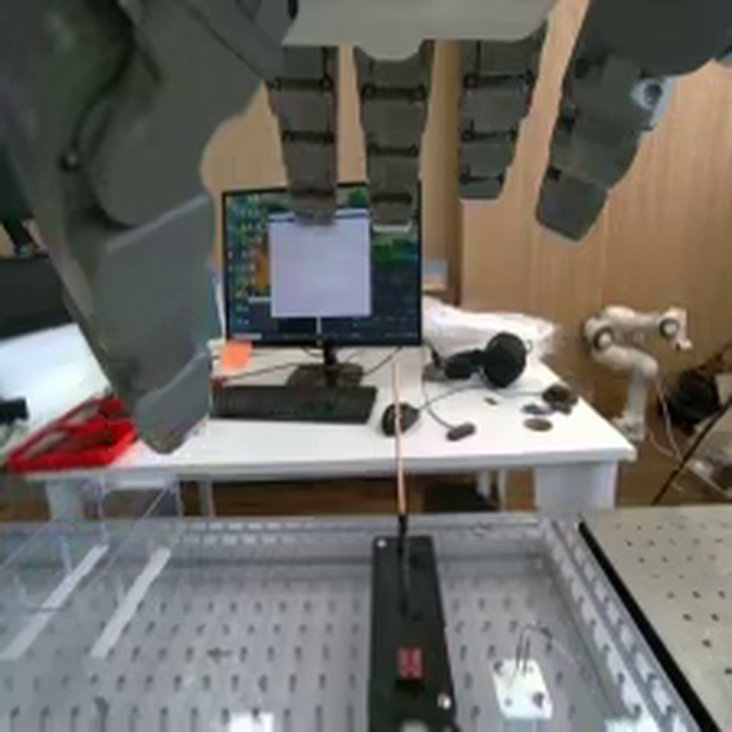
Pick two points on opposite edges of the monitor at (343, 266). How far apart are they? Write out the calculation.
Real size ~ 52.7 cm
Edges: (227, 266), (419, 266)
Size in the image = 419 - 227 = 192 px
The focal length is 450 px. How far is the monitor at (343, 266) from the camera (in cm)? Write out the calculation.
Depth = focal length * real size / size in the image = 450 * 52.7 / 192 = 123.5 cm
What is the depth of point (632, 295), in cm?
278.6
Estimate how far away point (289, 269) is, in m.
1.20
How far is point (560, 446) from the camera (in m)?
0.87
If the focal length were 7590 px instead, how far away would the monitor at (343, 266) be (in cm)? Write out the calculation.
Depth = focal length * real size / size in the image = 7590 * 52.7 / 192 = 2083.3 cm
